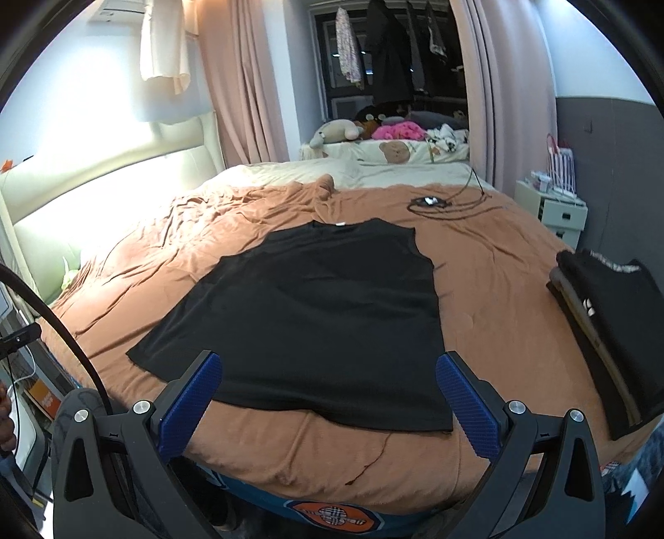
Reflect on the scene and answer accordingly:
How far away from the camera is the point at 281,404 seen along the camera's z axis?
0.25 metres

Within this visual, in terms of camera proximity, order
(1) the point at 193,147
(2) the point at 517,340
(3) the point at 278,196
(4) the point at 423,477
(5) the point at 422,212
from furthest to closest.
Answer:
(1) the point at 193,147, (3) the point at 278,196, (5) the point at 422,212, (2) the point at 517,340, (4) the point at 423,477

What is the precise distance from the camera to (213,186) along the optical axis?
1.16m

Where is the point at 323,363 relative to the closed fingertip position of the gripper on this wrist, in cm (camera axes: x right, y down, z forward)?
(-0.6, 6.2, 17.1)

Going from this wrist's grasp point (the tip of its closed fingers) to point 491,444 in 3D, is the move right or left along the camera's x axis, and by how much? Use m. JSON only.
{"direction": "right", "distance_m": 0.050}

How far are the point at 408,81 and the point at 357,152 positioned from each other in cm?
74.4

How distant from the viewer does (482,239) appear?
0.54 m

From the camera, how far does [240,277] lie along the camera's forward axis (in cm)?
49.8

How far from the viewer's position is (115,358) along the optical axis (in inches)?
13.08

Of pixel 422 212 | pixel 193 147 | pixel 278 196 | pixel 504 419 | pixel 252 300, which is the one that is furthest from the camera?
pixel 193 147

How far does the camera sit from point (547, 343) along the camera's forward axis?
27.0cm

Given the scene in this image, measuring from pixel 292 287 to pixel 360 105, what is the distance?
92.61 inches

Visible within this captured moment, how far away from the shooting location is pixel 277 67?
4.394 ft

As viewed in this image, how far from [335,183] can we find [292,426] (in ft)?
3.36

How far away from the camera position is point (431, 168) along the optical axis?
1.31 m

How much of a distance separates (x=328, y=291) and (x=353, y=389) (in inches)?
7.78

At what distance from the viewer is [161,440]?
55 mm

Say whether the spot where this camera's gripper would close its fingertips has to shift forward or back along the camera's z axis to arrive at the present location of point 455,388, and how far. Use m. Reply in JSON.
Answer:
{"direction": "back", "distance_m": 0.041}

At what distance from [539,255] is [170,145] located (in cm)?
188.4

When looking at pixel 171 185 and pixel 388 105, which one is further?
pixel 388 105

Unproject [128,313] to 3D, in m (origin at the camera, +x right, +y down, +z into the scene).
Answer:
(-0.439, 0.070, 0.443)

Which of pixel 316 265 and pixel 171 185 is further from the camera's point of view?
pixel 171 185

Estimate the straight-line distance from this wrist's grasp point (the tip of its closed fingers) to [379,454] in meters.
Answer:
0.15

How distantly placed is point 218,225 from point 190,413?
2.866 ft

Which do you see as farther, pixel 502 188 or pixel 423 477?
pixel 502 188

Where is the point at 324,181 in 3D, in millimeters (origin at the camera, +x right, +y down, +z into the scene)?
(-15, -398, 978)

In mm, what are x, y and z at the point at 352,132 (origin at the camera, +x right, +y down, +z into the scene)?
(166, -1000, 1534)
